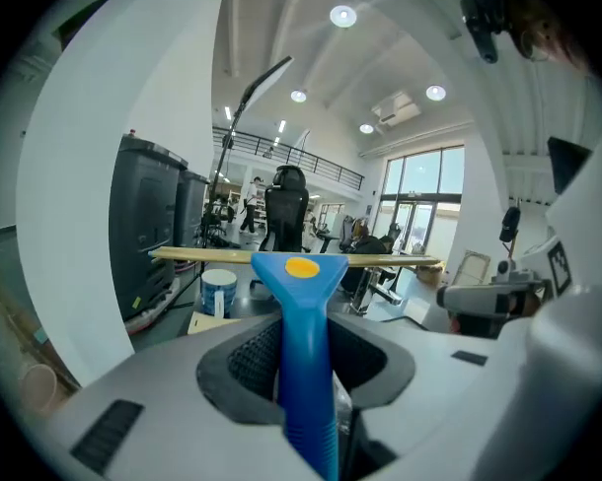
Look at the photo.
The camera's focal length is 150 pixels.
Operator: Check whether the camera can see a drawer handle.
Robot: no
Operator: Can you see a handle?
Robot: yes
